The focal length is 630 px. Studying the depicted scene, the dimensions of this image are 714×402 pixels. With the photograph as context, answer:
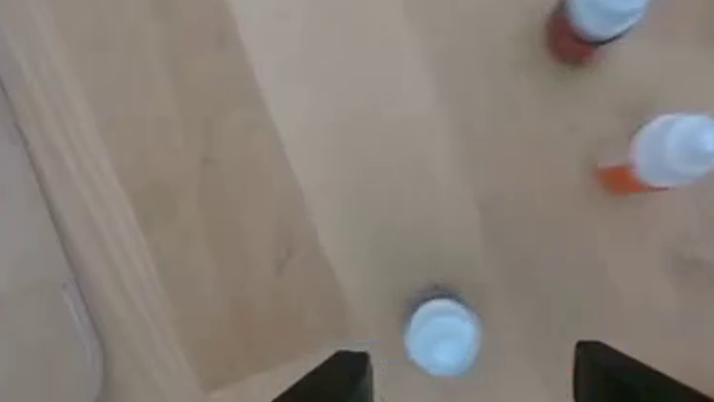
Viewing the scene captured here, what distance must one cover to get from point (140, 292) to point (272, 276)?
1.53 inches

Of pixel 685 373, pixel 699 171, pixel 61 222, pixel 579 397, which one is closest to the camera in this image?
pixel 579 397

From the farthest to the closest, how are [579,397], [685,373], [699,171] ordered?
[685,373] > [699,171] > [579,397]

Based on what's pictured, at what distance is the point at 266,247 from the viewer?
18.3 centimetres

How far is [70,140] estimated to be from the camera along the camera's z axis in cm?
19.1

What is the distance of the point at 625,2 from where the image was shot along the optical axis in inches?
5.45

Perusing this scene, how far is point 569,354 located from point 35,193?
0.161 m

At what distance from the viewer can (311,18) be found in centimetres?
18.6

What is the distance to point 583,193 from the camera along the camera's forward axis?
0.175 meters

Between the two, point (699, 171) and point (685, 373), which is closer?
point (699, 171)

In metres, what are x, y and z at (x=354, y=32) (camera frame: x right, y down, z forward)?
(0.000, -0.048, 0.185)

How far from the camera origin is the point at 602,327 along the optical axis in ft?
0.562

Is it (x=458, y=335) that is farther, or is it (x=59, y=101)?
(x=59, y=101)

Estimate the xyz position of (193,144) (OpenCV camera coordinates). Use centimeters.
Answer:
(-4.7, -1.6, 18.7)

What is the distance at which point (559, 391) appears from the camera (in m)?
0.171

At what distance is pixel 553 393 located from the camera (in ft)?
0.562

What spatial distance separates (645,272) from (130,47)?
162mm

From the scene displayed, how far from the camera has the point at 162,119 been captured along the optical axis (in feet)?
0.619

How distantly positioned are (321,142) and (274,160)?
1.4 centimetres

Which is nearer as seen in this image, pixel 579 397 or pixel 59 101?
pixel 579 397

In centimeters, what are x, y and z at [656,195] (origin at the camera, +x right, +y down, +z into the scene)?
(8.6, -0.2, 17.3)

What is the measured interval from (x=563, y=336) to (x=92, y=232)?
0.459 ft

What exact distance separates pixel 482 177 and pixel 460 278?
0.030m
